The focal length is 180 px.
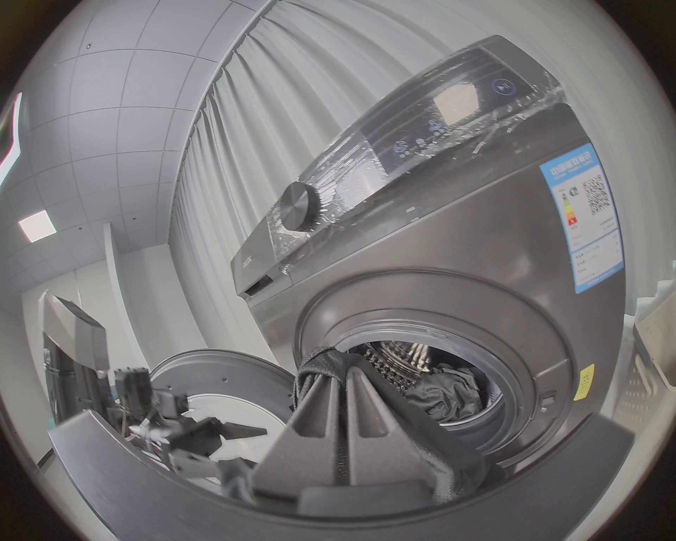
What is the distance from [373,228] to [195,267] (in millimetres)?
2891

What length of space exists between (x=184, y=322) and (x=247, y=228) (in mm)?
3294

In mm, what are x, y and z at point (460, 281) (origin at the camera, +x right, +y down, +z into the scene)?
(111, 10, 146)

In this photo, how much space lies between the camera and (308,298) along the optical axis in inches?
10.32

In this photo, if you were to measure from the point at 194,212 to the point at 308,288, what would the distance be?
235.6 centimetres

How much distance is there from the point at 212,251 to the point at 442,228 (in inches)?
81.57

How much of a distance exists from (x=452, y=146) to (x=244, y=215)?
1310mm

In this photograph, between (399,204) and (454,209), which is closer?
(454,209)

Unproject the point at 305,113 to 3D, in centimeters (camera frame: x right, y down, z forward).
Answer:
(-15.6, -76.3, 71.4)

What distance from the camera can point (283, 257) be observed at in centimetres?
25.3

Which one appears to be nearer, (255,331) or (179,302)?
(255,331)

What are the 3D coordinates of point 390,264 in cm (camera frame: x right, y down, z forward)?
(5.2, -0.5, 17.7)

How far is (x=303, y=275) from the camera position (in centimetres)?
25.0

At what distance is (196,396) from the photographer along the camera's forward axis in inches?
10.06

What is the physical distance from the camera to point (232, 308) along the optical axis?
5.656 ft

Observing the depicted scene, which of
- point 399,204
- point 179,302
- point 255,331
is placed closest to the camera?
point 399,204

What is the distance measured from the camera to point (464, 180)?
11.6 cm

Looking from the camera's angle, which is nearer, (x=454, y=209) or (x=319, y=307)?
(x=454, y=209)

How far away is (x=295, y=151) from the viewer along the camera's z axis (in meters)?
0.811

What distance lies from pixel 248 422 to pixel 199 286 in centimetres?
274.1

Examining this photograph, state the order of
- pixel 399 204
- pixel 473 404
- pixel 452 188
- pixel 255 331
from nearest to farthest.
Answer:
pixel 452 188 → pixel 399 204 → pixel 473 404 → pixel 255 331

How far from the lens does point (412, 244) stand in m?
0.159

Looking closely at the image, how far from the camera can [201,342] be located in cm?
303.5
